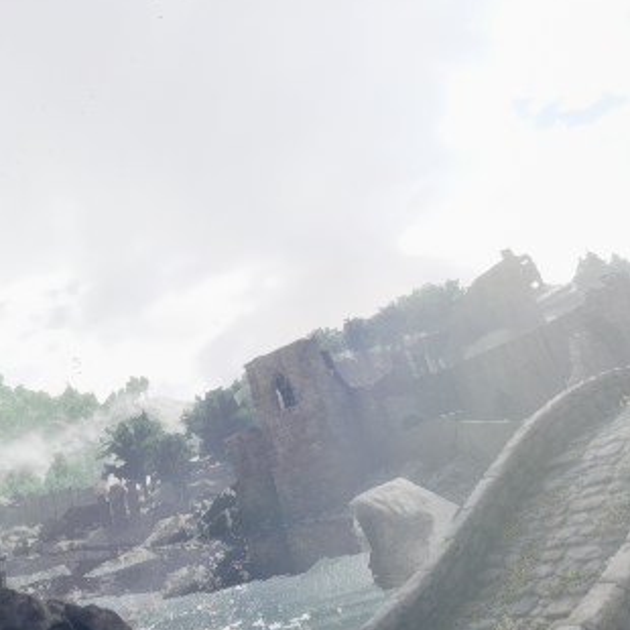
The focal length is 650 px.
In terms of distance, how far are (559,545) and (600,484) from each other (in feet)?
4.18

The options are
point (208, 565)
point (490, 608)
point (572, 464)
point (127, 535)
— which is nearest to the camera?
point (490, 608)

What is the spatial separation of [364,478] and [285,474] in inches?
223

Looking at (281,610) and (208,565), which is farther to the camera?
(208,565)

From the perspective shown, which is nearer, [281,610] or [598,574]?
[598,574]

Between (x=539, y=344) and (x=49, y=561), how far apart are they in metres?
57.5

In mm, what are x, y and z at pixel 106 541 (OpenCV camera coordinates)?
(-22281, 23085, 70478)

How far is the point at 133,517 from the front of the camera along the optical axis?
72.3 m

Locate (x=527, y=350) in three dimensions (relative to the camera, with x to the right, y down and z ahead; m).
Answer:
(14.27, 1.97, 47.84)

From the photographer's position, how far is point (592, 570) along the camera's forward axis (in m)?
9.52

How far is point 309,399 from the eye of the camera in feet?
159

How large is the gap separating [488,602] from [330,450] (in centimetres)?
3699

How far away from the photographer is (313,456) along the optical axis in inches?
1886

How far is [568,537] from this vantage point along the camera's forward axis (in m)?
10.5

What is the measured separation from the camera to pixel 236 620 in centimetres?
2848

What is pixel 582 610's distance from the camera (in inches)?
296

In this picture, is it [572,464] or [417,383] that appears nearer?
[572,464]

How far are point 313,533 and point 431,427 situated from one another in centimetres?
980

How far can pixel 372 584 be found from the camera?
2923 centimetres

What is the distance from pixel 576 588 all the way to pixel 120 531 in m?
71.1

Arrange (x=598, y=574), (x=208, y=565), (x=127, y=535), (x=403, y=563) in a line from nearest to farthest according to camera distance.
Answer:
1. (x=598, y=574)
2. (x=403, y=563)
3. (x=208, y=565)
4. (x=127, y=535)

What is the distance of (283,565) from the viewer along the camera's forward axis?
40.0m

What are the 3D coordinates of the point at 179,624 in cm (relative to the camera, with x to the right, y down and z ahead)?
(-615, 1317, 3031)
